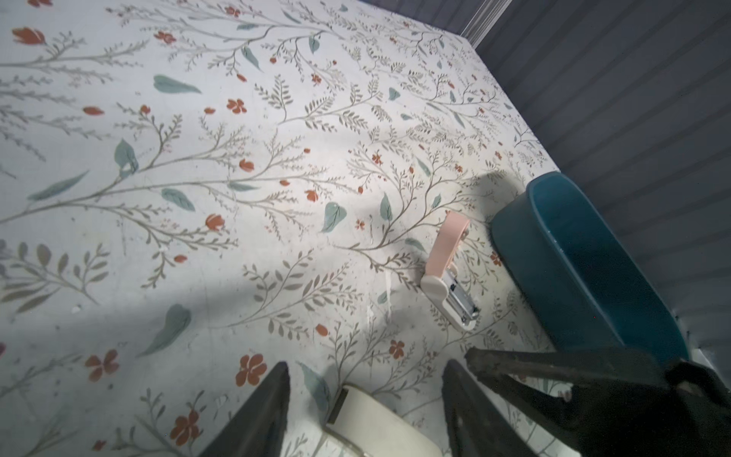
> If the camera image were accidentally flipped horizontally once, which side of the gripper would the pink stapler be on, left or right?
left
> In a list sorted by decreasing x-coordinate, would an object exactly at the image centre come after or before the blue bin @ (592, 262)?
after
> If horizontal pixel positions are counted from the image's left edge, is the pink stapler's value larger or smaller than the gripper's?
larger
